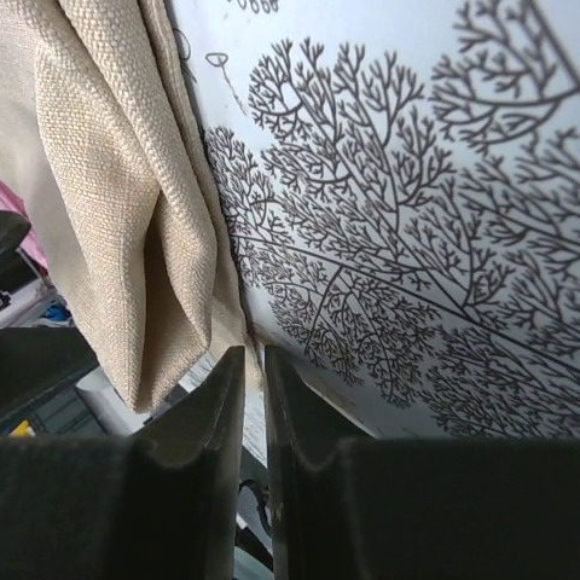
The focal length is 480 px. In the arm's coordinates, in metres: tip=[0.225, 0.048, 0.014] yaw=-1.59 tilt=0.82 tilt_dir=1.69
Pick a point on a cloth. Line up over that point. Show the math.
Cloth: pixel (69, 93)
Going straight down, the gripper lands at: (263, 348)
Offset right in the picture ≈ -0.041 m
Offset up in the picture ≈ 0.077 m
Picture right, in the arm's axes = (cos(yaw), sin(yaw)) = (cos(-1.59), sin(-1.59)) = (-0.019, -1.000)
Picture up, in the arm's axes = (-sin(yaw), cos(yaw)) = (1.000, -0.019)
Move = offset right * picture right + offset up * picture up = -0.041 * (-0.019, -1.000) + 0.077 * (1.000, -0.019) = (0.078, 0.040) m
New position = tip + move = (0.225, 0.048) + (0.078, 0.040) = (0.303, 0.088) m
Distance to move = sqrt(0.078^2 + 0.040^2) = 0.088 m
Lined up before moving (within 0.02 m)? 0.088 >= 0.02, so no
